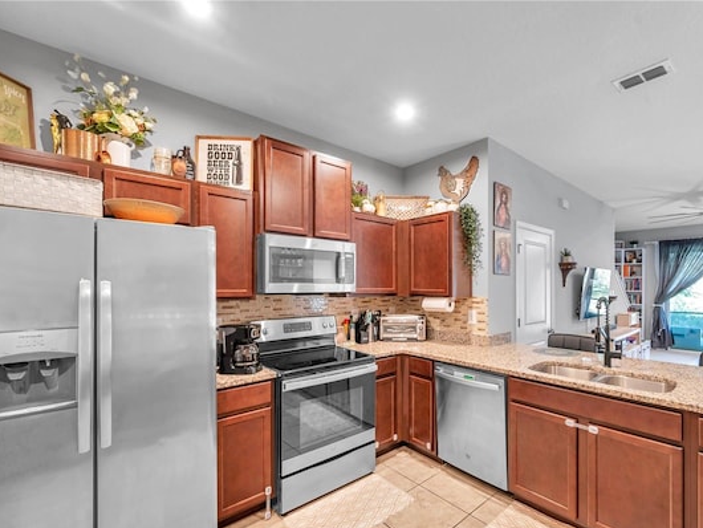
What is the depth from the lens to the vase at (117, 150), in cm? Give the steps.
Edge pixels: (117, 135), (117, 165)
True size across the line of sight ≈ 17.8 cm
Apparent size = 165 - 135 = 30 px
Focal length ≈ 340 px
Distance from the camera = focal length × true size / apparent size = 340 × 17.8 / 30 = 201.7 cm
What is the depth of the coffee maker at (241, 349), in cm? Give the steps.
Edge pixels: (239, 324), (239, 374)
True size across the line of sight ≈ 32.5 cm
Apparent size = 374 - 324 = 50 px
Distance from the camera = focal length × true size / apparent size = 340 × 32.5 / 50 = 221.0 cm
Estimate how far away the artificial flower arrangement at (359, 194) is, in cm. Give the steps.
Edge pixels: (359, 180), (359, 207)
True size across the line of sight ≈ 27.3 cm
Apparent size = 207 - 180 = 27 px
Distance from the camera = focal length × true size / apparent size = 340 × 27.3 / 27 = 343.8 cm
